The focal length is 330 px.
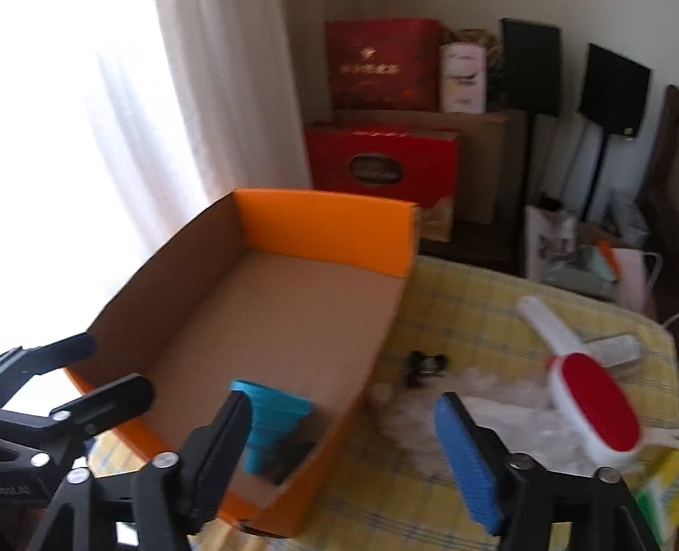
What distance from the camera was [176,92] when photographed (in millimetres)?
311

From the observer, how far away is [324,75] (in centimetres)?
60.2

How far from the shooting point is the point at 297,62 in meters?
0.590

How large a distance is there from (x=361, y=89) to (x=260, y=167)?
28.4 centimetres

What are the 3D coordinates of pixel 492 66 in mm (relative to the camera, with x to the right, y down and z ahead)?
(363, -520, 610)

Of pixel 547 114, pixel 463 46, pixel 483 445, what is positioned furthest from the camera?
pixel 547 114

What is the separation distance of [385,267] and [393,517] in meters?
0.257

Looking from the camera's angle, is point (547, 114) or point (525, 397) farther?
point (547, 114)

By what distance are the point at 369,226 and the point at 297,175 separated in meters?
0.295

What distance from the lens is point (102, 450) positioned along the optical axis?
0.237m

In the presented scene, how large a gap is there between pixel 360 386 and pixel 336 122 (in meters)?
0.627

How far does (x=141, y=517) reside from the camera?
0.147 feet

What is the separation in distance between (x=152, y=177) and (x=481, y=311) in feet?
1.487

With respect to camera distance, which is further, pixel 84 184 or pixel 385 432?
pixel 84 184

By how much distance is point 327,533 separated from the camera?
0.593 feet

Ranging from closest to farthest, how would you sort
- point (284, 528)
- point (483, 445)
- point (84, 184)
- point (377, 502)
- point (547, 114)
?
point (483, 445) → point (284, 528) → point (377, 502) → point (84, 184) → point (547, 114)

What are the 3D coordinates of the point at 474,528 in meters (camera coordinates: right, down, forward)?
(0.099, 0.180, 0.168)

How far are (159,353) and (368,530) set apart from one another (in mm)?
288

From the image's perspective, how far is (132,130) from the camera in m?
0.336

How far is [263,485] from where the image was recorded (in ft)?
0.694

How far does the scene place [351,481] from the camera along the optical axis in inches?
8.32

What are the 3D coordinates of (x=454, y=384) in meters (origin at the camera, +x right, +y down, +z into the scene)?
(0.086, 0.080, 0.222)

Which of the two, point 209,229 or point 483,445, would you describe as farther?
point 209,229
